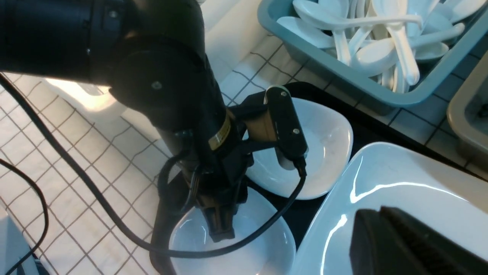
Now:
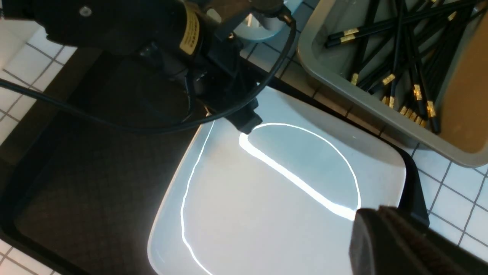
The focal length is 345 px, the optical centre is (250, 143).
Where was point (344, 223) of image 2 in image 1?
out of view
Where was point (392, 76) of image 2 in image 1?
out of view
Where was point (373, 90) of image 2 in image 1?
out of view
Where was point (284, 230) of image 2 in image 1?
out of view
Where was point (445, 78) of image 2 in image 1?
out of view
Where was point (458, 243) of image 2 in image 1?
out of view
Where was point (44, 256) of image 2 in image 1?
out of view
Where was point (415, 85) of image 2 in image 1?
out of view
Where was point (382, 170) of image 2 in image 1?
out of view
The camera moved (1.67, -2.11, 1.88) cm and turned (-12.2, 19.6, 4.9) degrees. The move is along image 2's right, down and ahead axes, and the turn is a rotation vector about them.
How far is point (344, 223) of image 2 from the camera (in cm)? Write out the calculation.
Same point in image 1: out of view, so can't triangulate
Depth by eye ≈ 39.4 cm
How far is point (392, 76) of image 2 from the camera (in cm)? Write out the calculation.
Same point in image 1: out of view, so can't triangulate
Depth by eye ≈ 41.6 cm
